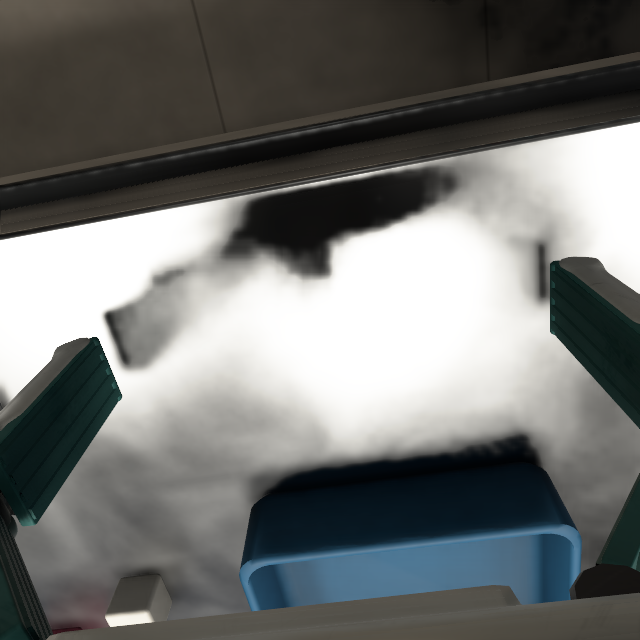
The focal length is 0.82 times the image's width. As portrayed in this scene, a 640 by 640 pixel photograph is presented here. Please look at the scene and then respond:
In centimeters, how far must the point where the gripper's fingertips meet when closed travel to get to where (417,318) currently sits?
3.4

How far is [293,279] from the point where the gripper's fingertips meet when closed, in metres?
0.020

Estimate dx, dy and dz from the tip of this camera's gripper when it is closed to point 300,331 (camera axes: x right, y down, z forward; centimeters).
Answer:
(-0.7, 0.0, 1.2)

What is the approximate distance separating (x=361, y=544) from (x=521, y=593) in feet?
0.333

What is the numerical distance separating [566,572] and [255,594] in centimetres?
11.3

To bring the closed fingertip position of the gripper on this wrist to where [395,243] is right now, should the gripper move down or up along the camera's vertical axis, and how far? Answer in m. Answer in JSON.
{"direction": "up", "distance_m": 0.029}

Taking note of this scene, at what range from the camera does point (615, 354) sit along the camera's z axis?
0.127 meters

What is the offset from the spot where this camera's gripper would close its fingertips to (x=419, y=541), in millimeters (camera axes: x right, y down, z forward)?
(33, 72, 8)

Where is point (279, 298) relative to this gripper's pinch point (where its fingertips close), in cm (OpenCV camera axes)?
(-1.4, -1.1, 0.7)

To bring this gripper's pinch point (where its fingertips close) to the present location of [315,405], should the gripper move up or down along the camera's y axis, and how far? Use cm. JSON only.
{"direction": "down", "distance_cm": 2.8}

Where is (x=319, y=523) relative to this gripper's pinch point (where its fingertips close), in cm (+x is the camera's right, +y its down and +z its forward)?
(-0.1, 7.1, 2.2)

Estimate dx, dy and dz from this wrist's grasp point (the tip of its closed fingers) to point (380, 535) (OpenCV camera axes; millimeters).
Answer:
(21, 71, 12)

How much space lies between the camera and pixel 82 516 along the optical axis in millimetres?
225

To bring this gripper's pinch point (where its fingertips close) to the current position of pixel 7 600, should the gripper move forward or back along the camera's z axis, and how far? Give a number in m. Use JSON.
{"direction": "back", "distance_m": 0.090}

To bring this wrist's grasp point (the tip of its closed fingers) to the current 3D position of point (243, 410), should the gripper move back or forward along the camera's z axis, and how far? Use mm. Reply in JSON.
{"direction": "forward", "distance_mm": 27}

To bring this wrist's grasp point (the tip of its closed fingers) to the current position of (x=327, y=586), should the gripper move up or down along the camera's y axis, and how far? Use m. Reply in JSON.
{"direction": "down", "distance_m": 0.115}

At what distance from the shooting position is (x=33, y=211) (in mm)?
204

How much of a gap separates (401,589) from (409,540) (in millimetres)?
71

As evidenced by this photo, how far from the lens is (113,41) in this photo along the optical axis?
949 mm

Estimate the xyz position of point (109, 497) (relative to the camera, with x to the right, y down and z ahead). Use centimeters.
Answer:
(-8.8, 7.4, 22.0)
